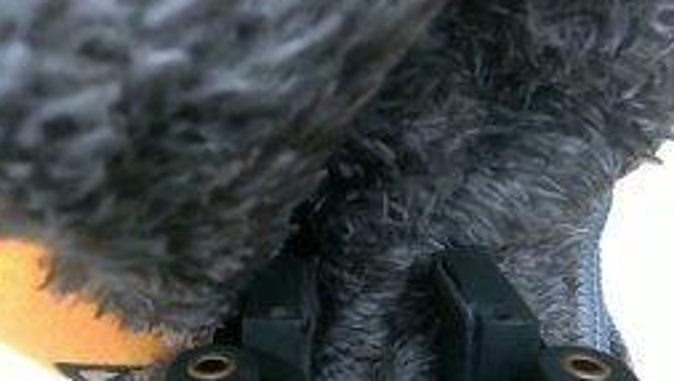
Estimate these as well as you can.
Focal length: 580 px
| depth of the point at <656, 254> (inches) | 7.3 |
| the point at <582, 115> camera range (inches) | 3.7 |
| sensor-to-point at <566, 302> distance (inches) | 3.8 |
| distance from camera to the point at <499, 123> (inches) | 3.8 |
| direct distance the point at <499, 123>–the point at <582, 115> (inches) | 0.5 |
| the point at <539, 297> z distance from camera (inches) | 3.8 |
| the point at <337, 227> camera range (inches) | 3.7 |
